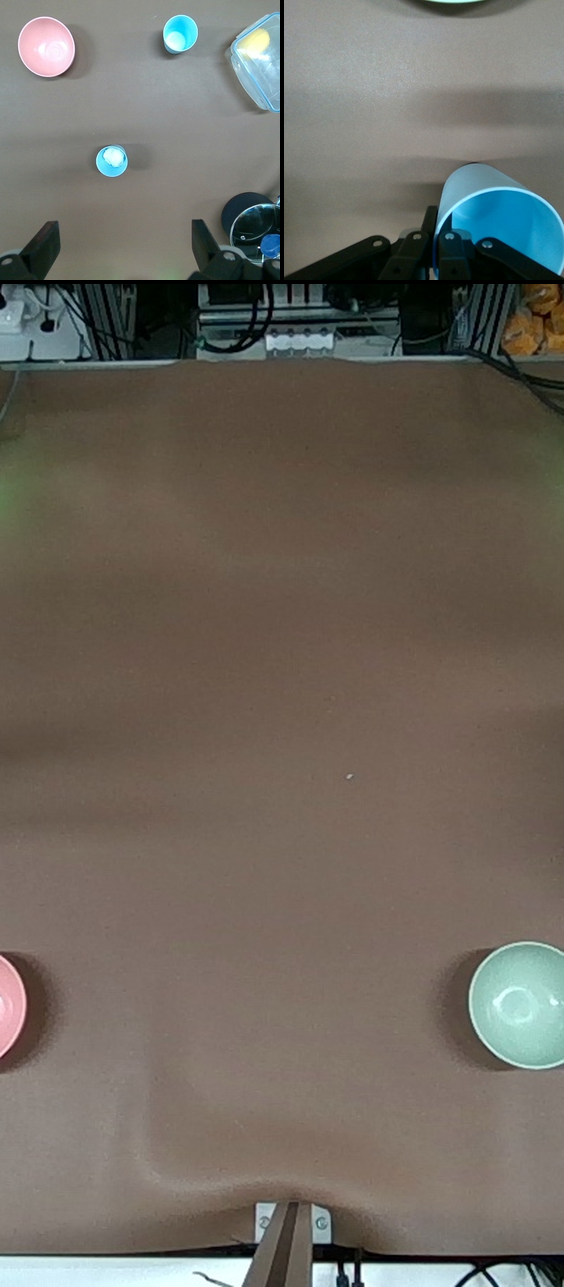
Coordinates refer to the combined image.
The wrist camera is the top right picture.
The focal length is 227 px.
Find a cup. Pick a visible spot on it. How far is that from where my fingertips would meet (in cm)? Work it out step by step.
Where the fingertips would meet: pixel (439, 227), depth: about 16.4 cm
Cup: pixel (504, 216), depth: about 18.8 cm
Forward = object depth - fingertip depth = 18.8 - 16.4 = 2.4 cm
Right of the fingertips: about 5.3 cm
Down from the fingertips: about -0.1 cm
Distance = sqrt(forward^2 + right^2 + down^2) = sqrt(2.4^2 + 5.3^2 + (-0.1)^2) = 5.8 cm
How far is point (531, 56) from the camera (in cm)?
17.9
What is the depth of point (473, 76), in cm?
18.3
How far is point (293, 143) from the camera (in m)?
0.20
